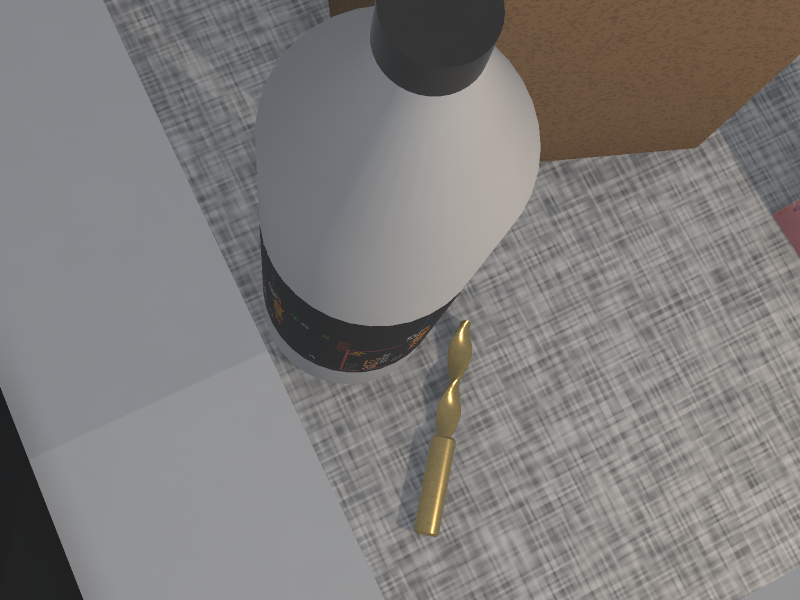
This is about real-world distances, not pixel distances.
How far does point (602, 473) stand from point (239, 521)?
2.582ft

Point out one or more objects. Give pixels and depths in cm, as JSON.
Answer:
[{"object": "bottle", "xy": [386, 178], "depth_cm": 26.8}]

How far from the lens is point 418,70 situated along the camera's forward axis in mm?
230

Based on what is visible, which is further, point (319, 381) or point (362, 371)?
point (319, 381)

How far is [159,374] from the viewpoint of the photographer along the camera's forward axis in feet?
4.127

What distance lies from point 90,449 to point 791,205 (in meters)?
0.932

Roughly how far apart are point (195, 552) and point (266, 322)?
0.774 m

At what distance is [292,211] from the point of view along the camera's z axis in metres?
0.292

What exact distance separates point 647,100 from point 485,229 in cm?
23.4

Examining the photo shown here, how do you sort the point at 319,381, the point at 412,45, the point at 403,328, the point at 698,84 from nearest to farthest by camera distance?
the point at 412,45 < the point at 403,328 < the point at 698,84 < the point at 319,381

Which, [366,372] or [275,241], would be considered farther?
[366,372]

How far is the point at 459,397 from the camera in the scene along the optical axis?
0.522 meters

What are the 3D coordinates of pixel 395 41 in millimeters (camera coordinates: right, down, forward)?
(-1, -59, 227)

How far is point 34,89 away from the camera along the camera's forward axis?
1320 millimetres

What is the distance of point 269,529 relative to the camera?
48.52 inches

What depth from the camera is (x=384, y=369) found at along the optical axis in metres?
0.496

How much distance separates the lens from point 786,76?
593mm

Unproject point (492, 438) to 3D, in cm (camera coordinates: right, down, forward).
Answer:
(4.8, 7.3, 52.4)
